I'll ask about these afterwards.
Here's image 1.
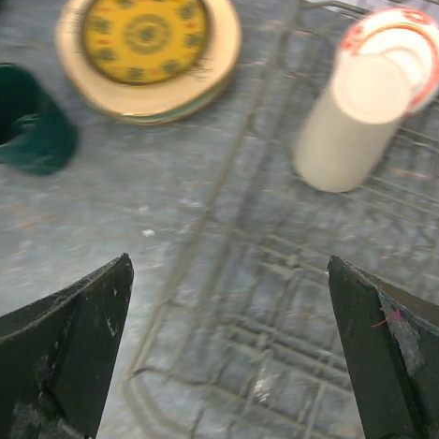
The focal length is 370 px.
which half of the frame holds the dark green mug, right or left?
left

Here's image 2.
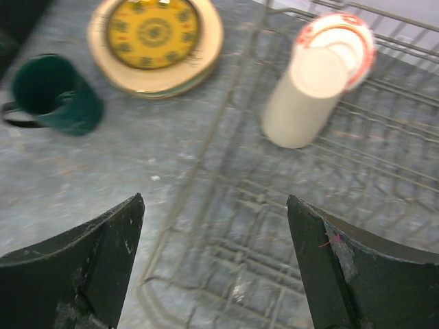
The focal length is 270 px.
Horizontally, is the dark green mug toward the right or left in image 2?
left

